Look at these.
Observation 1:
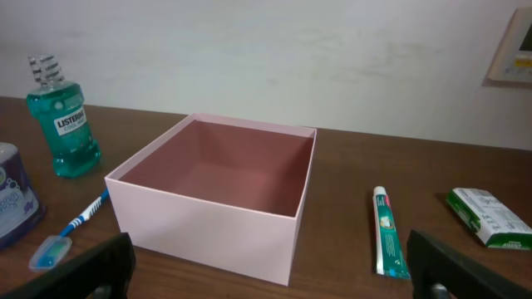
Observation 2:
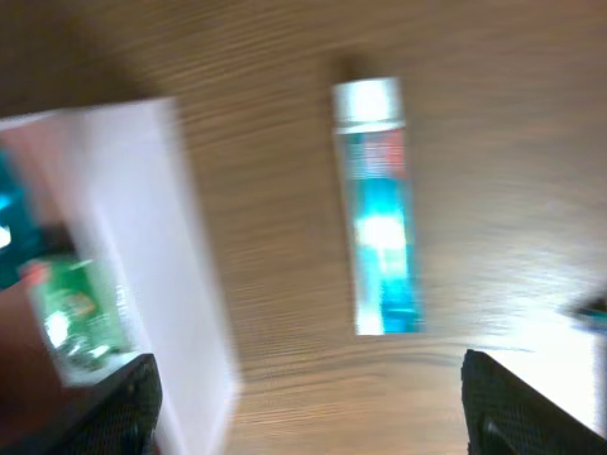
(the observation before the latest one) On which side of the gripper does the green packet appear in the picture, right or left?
right

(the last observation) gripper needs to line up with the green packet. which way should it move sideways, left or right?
left

